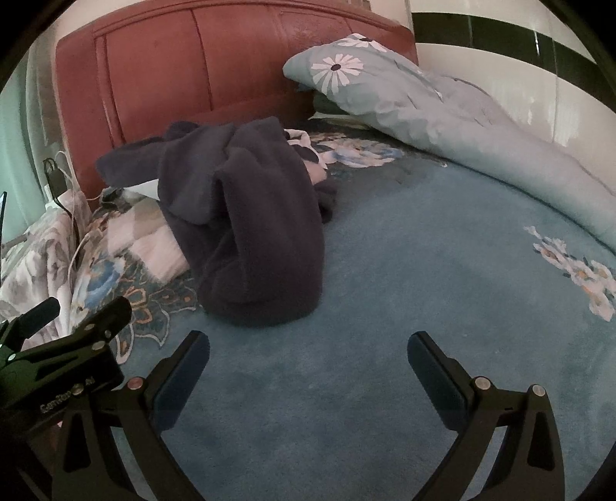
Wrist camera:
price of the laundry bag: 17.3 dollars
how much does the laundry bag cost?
the laundry bag costs 17.3 dollars.
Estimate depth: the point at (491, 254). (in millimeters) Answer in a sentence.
I'd estimate 183 mm.
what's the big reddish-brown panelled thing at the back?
a bed headboard
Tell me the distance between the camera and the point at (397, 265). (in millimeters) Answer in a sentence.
The depth is 188 mm.
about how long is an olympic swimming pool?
an olympic swimming pool is 50 metres long.
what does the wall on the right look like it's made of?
shiny ceramic tile
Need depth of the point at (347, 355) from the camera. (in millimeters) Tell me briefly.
Roughly 133 mm.
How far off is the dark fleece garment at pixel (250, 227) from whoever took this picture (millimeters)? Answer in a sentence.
Its depth is about 150 mm.
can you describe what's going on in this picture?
a bed with a blue floral cover is seen from behind a black gripper. a dark piece of clothing or cloth is bunched up near the reddish headboard, and a pale blue bedding item with a daisy print lies along the right side. the wall behind is white with a dark stripe.
